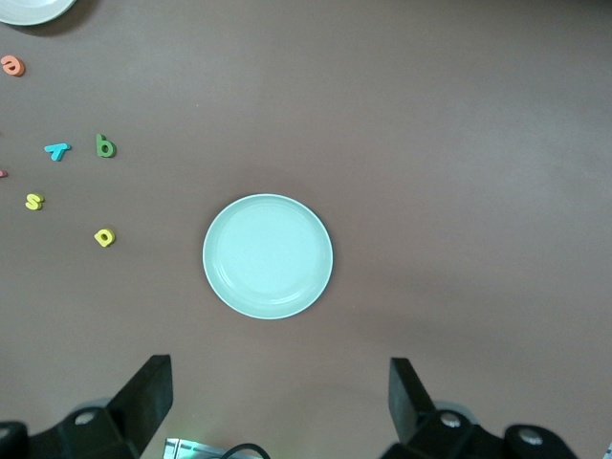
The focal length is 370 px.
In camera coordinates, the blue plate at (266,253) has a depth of 58.4 centimetres.
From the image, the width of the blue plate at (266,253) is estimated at 19.8 centimetres.
